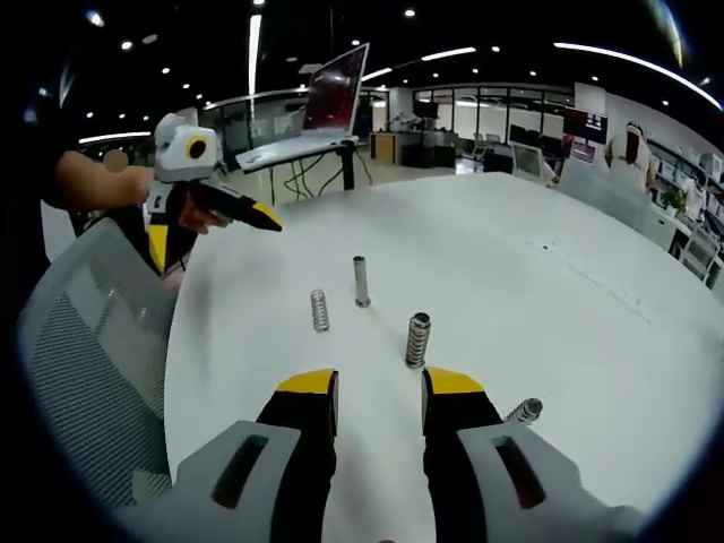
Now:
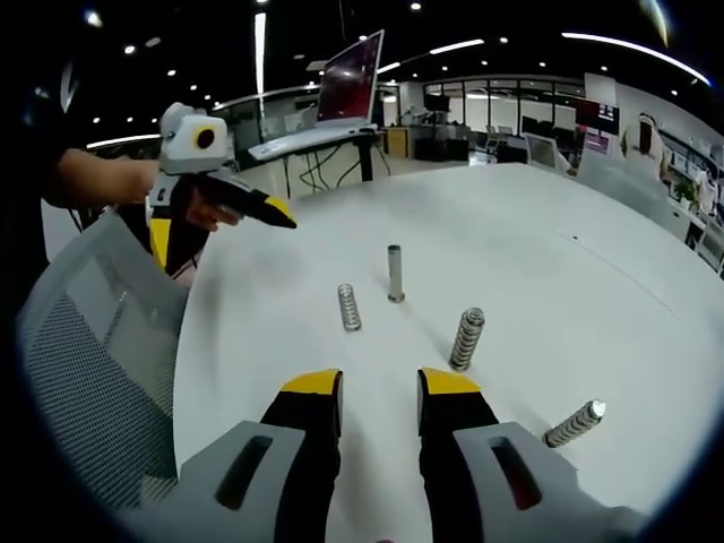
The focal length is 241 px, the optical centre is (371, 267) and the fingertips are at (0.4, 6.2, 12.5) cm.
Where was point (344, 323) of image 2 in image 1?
[315, 324]
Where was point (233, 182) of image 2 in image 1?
[223, 189]
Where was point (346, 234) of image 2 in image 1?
[325, 242]
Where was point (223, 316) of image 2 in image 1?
[213, 318]
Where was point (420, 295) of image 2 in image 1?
[386, 300]
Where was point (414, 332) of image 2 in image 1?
[378, 334]
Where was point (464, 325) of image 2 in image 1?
[413, 328]
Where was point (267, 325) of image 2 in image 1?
[251, 325]
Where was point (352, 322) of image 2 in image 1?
[322, 324]
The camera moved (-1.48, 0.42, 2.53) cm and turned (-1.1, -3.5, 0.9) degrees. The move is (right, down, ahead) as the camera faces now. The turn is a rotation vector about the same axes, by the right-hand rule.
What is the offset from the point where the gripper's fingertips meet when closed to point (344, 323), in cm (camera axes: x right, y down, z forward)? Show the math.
Same point in image 1: (315, 324)
Lens distortion: too large to triangulate
Depth: about 21.1 cm
Right of the camera: about -2.5 cm
Down from the camera: about 5.0 cm
From the fingertips = (right, down, depth) - fingertips = (-2.5, 5.0, 21.1) - (0.4, 6.2, 12.5) = (-2.9, -1.2, 8.6) cm
Between the fingers? no
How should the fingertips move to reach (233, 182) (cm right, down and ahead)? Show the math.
Same point in image 1: (223, 189)
Lens distortion: too large to triangulate
Depth: about 23.1 cm
Right of the camera: about -15.9 cm
Down from the camera: about -9.7 cm
From the fingertips = (right, down, depth) - fingertips = (-15.9, -9.7, 23.1) - (0.4, 6.2, 12.5) = (-16.3, -15.9, 10.6) cm
Between the fingers? no
